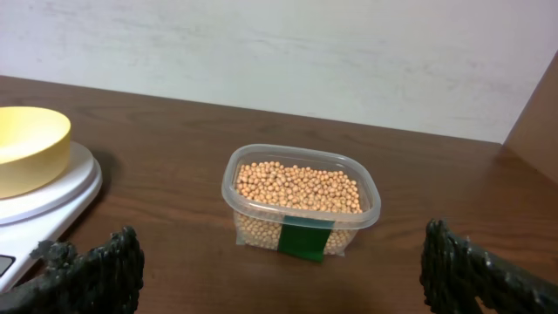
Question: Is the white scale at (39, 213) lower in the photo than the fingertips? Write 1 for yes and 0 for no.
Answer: 0.

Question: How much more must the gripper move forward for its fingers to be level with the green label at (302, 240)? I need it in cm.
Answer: 14.7 cm along the approach axis.

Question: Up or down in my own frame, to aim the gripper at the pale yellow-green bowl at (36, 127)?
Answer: It's down in the gripper's frame.

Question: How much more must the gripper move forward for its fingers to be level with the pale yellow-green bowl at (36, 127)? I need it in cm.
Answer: 22.4 cm along the approach axis.

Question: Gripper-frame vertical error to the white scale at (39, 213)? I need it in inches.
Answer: Go 3.5 in down.

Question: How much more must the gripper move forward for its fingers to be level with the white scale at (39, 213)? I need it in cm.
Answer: 14.5 cm along the approach axis.

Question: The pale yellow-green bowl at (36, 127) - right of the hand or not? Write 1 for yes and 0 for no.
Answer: 0

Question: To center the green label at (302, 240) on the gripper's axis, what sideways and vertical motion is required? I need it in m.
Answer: The gripper should go 0.025 m right and 0.120 m down.

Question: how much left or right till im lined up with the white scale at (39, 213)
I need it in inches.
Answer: For the white scale at (39, 213): 8.9 in left.

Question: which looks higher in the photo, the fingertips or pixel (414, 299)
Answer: The fingertips are higher in the photo.

